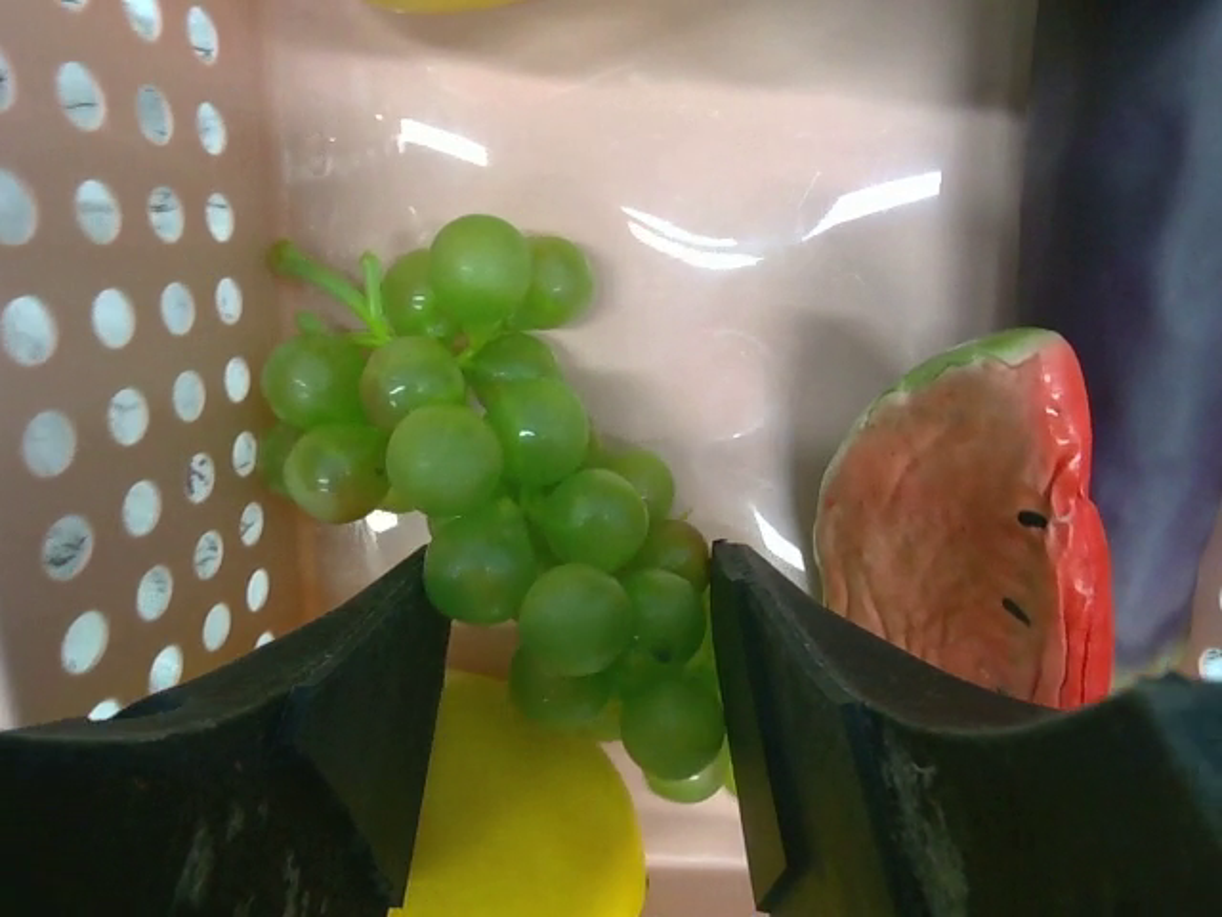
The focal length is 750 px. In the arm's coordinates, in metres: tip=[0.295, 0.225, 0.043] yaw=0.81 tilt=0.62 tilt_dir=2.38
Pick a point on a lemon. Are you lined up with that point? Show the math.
Lemon: at (527, 831)
Going straight down, the gripper lands at: (587, 562)
Gap right in the image ≈ -0.011 m
Gap up in the image ≈ -0.042 m
Image right, in the arm's axes = (cos(yaw), sin(yaw)) = (cos(0.81), sin(0.81)) = (0.689, 0.724)
Image up, in the arm's axes = (-sin(yaw), cos(yaw)) = (-0.724, 0.689)
Move = gap right × image right + gap up × image up = -0.011 × (0.689, 0.724) + (-0.042) × (-0.724, 0.689) = (0.023, -0.037) m
Target = tip + move = (0.295, 0.225) + (0.023, -0.037) = (0.318, 0.188) m
Length of the move = √(0.023² + (-0.037)²) = 0.044 m
Lined up (within 0.02 m)? 0.044 ≥ 0.02, so no
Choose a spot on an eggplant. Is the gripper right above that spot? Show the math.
Eggplant: at (1121, 170)
Going straight down, the gripper lands at: (587, 562)
Gap right in the image ≈ 0.087 m
Gap up in the image ≈ 0.070 m
Image right, in the arm's axes = (cos(yaw), sin(yaw)) = (cos(0.81), sin(0.81)) = (0.689, 0.724)
Image up, in the arm's axes = (-sin(yaw), cos(yaw)) = (-0.724, 0.689)
Move = gap right × image right + gap up × image up = 0.087 × (0.689, 0.724) + 0.070 × (-0.724, 0.689) = (0.009, 0.111) m
Target = tip + move = (0.295, 0.225) + (0.009, 0.111) = (0.304, 0.336) m
Length of the move = √(0.009² + 0.111²) = 0.111 m
Lined up (within 0.02 m)? 0.111 ≥ 0.02, so no
